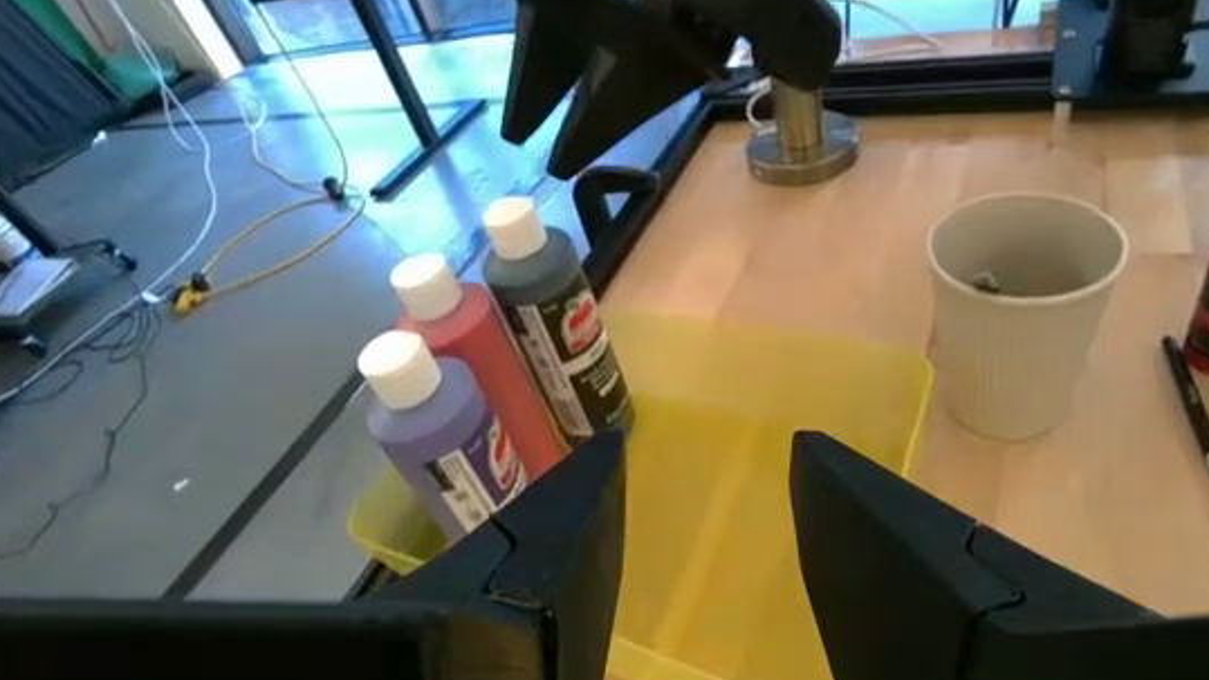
Starting from the centre of the picture, which direction leads away from the ribbed pale cup, left or right?
left

Would a gripper entering from the right border of the photo reach the ribbed pale cup sooner than one entering from the left border?
yes

